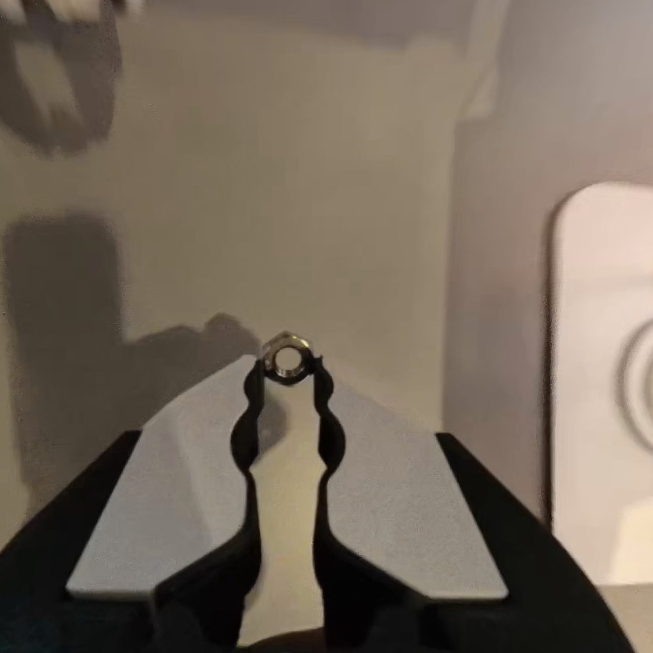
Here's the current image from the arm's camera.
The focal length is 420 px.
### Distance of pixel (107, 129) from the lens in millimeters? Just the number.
211

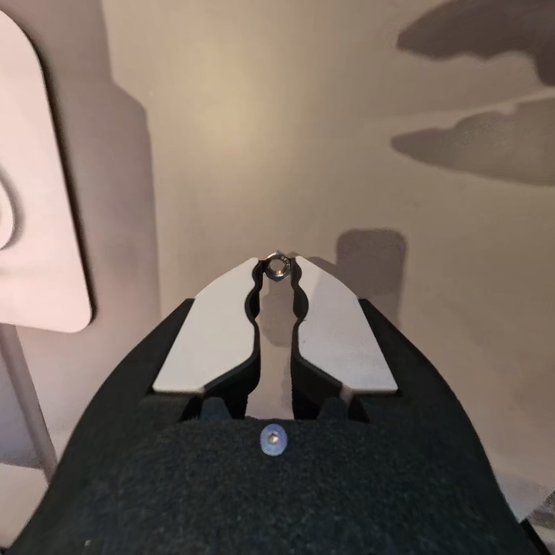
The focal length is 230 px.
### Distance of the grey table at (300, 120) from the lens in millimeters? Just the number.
146

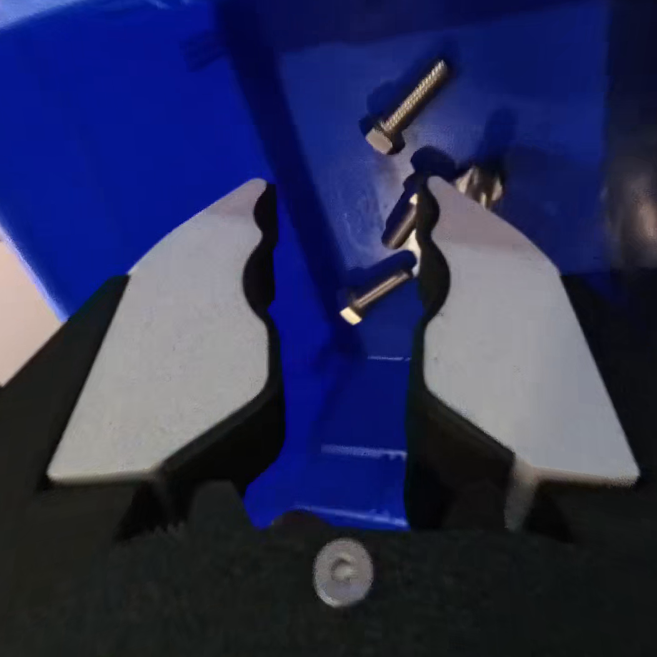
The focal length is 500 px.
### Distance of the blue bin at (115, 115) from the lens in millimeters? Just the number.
135

